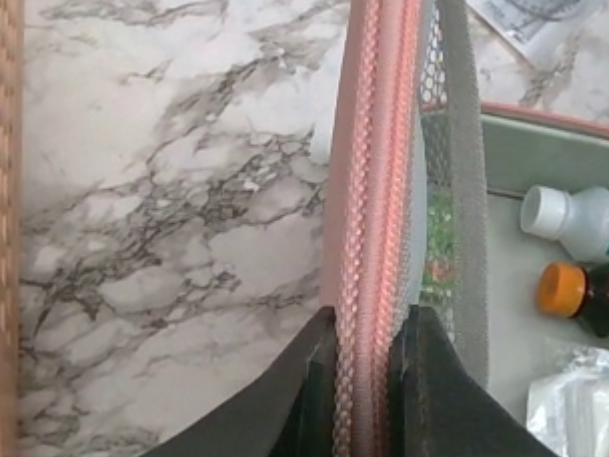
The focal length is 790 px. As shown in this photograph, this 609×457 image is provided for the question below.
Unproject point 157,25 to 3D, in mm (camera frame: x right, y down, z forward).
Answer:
(-85, -119, 476)

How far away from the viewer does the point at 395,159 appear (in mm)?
131

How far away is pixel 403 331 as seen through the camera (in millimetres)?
126

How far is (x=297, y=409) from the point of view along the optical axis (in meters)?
0.094

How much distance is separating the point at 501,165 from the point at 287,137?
0.126m

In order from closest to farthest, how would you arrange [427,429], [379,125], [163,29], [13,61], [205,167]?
[427,429] < [379,125] < [13,61] < [205,167] < [163,29]

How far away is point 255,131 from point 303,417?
1.238 ft

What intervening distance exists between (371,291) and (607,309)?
332 mm

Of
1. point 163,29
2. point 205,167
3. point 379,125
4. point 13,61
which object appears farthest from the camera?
point 163,29

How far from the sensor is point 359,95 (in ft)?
0.446

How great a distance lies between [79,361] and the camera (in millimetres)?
392

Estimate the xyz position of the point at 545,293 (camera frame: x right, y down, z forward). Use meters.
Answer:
(0.137, 0.037, 0.432)

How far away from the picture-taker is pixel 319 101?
0.480m

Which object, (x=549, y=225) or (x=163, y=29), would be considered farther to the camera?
(x=163, y=29)

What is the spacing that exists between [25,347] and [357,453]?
0.305 metres

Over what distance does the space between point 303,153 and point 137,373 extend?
0.510ft

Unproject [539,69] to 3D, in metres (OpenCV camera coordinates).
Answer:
(0.164, -0.111, 0.531)

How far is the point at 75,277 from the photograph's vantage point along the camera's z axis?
408 millimetres

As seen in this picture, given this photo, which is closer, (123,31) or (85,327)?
(85,327)

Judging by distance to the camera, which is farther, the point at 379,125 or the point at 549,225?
the point at 549,225

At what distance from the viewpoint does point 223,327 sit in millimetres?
414

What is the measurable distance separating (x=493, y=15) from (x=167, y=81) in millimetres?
232

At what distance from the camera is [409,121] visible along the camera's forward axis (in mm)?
134
